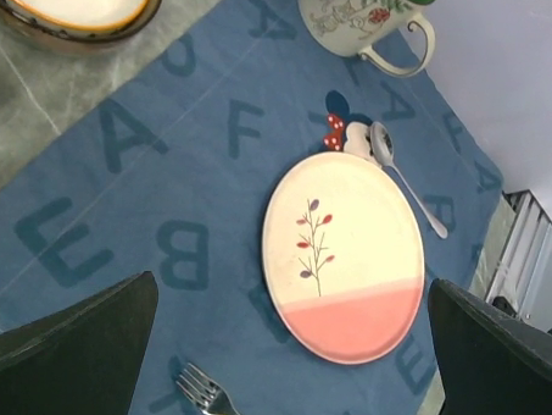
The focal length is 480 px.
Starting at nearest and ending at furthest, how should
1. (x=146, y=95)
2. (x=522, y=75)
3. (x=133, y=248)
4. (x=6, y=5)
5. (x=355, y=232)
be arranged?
1. (x=6, y=5)
2. (x=133, y=248)
3. (x=146, y=95)
4. (x=355, y=232)
5. (x=522, y=75)

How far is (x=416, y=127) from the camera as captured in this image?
58.1 centimetres

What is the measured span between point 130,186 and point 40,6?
0.136 metres

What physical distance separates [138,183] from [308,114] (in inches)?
7.63

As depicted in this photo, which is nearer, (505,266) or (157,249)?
(157,249)

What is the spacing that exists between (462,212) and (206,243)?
0.359 meters

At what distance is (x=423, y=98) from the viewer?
60.1 cm

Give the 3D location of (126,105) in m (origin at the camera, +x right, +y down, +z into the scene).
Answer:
(-0.118, -0.080, 0.390)

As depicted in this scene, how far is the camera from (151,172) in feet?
1.273

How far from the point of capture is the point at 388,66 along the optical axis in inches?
21.02

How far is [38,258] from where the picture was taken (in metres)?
0.333

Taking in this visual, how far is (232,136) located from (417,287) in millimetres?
260

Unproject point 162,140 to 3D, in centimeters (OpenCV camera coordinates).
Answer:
(-9.2, -5.4, 39.8)

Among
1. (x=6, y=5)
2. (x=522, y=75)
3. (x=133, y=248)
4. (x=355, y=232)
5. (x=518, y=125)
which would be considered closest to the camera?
(x=6, y=5)

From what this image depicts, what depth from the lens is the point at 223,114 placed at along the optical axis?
43.4 cm

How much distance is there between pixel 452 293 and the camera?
0.123 metres

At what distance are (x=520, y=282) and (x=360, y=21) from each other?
426 mm

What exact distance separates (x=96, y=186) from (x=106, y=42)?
0.336ft

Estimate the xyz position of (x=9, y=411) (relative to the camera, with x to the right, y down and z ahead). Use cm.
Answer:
(-4.5, 3.4, 8.1)

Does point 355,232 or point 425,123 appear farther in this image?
point 425,123

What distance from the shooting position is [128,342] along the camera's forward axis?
13.0 cm

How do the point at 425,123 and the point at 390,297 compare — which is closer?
the point at 390,297

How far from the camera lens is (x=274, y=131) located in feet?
1.514
